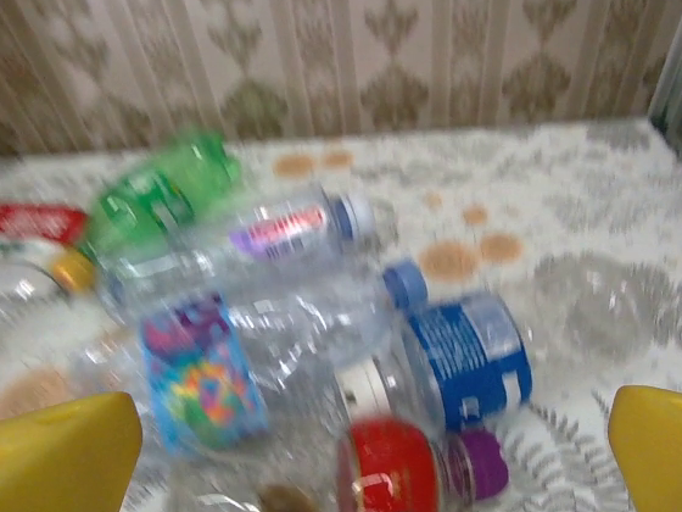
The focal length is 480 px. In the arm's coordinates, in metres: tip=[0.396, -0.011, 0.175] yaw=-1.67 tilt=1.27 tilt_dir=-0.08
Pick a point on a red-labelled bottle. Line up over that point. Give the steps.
Red-labelled bottle: pixel (396, 477)
Spot straight below the gripper: below the picture
Error right in the picture ≈ 0.001 m
Error up in the picture ≈ 0.029 m
Picture right, in the arm's axes = (cos(yaw), sin(yaw)) = (cos(-1.67), sin(-1.67)) = (-0.099, -0.995)
Picture up, in the arm's axes = (-sin(yaw), cos(yaw)) = (0.995, -0.099)
Move = error right · picture right + error up · picture up = 0.001 · (-0.099, -0.995) + 0.029 · (0.995, -0.099) = (0.029, -0.004) m
Target = tip + move = (0.396, -0.011) + (0.029, -0.004) = (0.425, -0.015) m
Length of the move = √(0.029² + (-0.004)²) = 0.029 m
Lined up before moving (within 0.02 m)? 0.029 ≥ 0.02, so no
